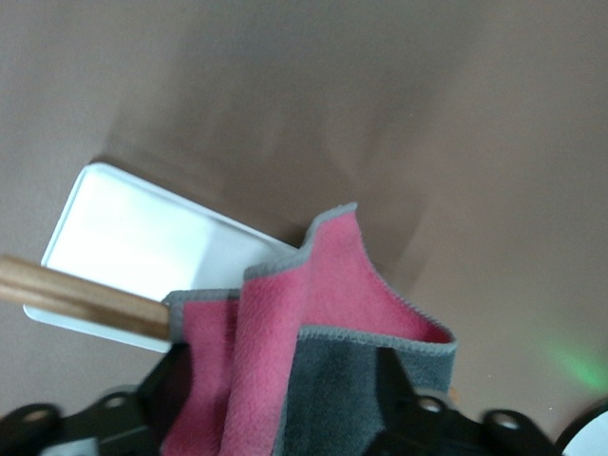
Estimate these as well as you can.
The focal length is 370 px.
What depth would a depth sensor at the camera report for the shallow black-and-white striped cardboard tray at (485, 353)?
I can't tell, because I don't see any shallow black-and-white striped cardboard tray.
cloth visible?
Yes.
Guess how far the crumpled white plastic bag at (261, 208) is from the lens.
I'd need a view that shows the crumpled white plastic bag, and this one doesn't.
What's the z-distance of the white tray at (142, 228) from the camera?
22.3 cm.
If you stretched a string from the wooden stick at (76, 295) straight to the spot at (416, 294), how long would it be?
25.6 cm.
